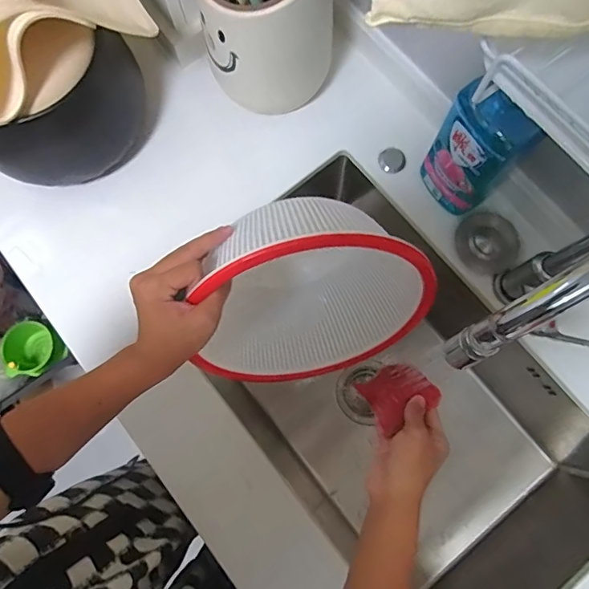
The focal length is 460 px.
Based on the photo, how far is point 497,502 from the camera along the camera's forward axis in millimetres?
754

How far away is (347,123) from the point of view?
27.72 inches

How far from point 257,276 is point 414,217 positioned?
0.810ft

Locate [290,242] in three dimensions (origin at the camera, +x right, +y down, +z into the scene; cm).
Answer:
(-0.3, -4.2, 37.3)

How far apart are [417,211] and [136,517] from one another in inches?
21.83

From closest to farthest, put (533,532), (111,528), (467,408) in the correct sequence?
(111,528) < (533,532) < (467,408)

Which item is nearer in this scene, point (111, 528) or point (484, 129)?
point (484, 129)

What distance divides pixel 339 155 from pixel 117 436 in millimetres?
612

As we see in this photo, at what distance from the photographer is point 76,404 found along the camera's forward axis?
0.379 m

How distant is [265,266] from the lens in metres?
0.562

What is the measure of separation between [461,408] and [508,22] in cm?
70.3

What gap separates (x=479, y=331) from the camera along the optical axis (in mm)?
332

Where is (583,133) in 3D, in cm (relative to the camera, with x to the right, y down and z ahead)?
(16.1, -9.0, 25.7)

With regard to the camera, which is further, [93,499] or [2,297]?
[2,297]

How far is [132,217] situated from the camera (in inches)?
28.15

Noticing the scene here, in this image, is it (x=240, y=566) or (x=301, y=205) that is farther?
(x=240, y=566)

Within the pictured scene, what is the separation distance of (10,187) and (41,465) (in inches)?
16.06

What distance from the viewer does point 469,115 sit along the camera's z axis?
0.494 m

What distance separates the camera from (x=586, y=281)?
0.280 metres

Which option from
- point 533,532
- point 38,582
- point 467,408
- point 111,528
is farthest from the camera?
point 467,408

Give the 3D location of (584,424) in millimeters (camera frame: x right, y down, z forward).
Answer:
(480, 214, 760)

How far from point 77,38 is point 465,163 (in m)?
0.447

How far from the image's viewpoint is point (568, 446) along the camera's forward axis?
76.2cm
